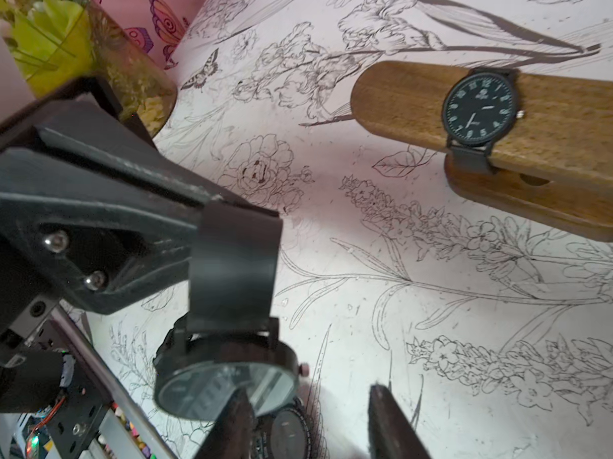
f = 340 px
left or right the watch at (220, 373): left
